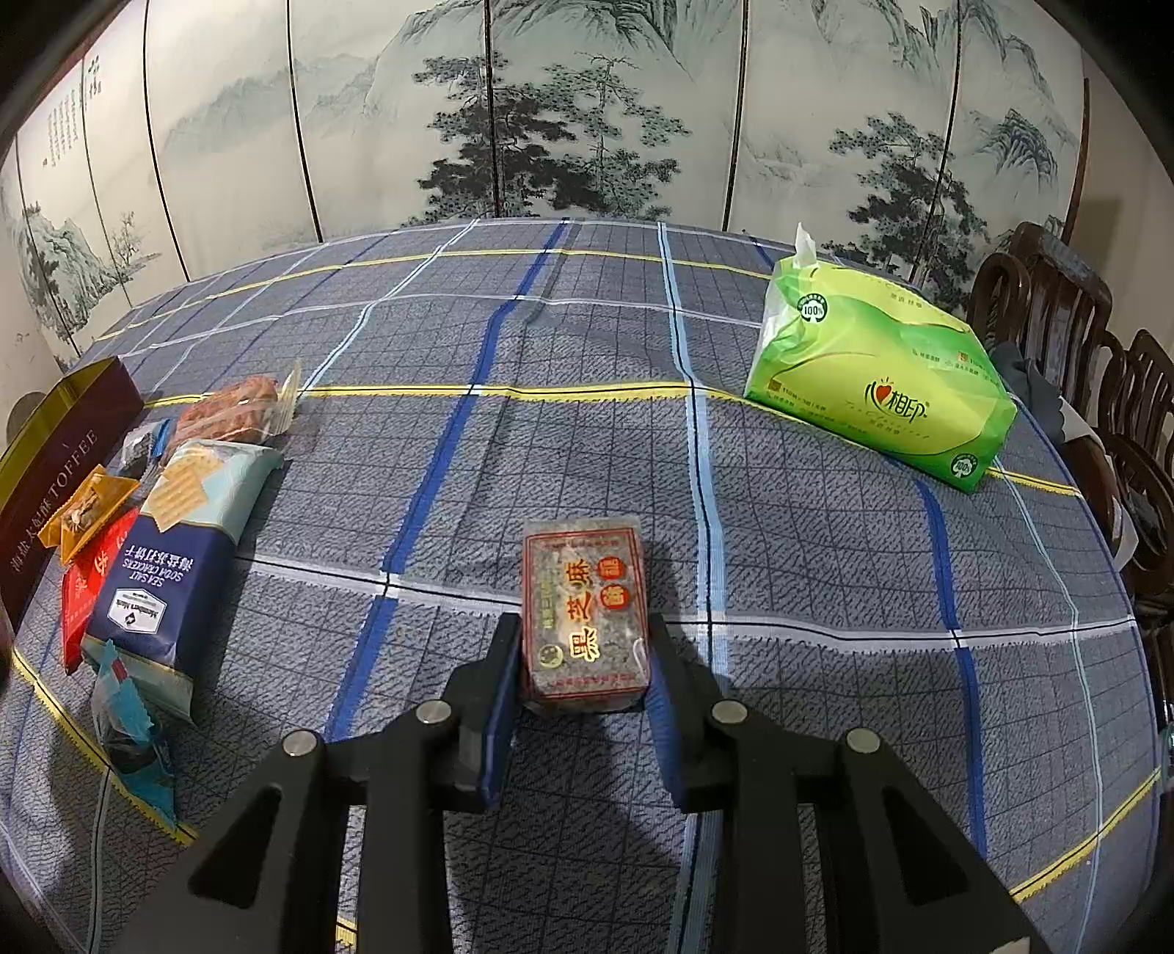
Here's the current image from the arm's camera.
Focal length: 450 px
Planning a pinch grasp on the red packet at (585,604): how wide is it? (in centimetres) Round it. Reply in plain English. Edge to edge, the red packet at (585,604) spans 3 centimetres.
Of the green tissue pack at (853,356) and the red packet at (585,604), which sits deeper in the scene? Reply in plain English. Of the green tissue pack at (853,356) and the red packet at (585,604), the camera is farther from the green tissue pack.
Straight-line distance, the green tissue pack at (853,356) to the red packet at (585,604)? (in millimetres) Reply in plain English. Measured point to point, the green tissue pack at (853,356) and the red packet at (585,604) are 153 millimetres apart.
